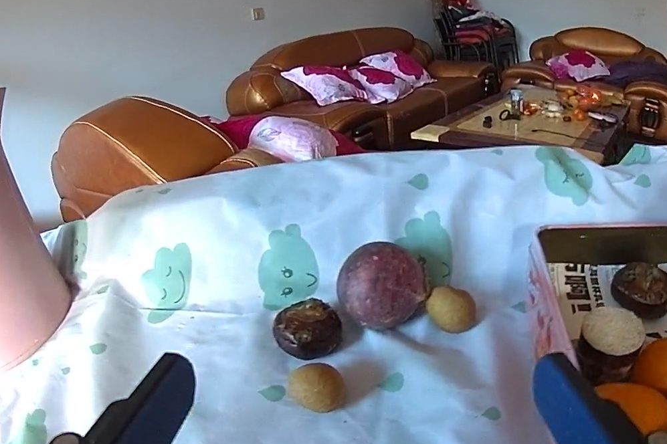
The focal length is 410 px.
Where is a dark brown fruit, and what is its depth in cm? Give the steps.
Position in the image: (308, 330)
Endpoints: (275, 341), (340, 319)
Apparent span = sqrt((340 - 275)^2 + (341 - 319)^2) = 69 px
Real span ≈ 3.8 cm
Depth = focal length * real span / apparent span = 410 * 3.8 / 69 = 22.6 cm
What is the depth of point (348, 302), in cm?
22.4
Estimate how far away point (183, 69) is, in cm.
220.5
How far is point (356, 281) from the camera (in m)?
0.221
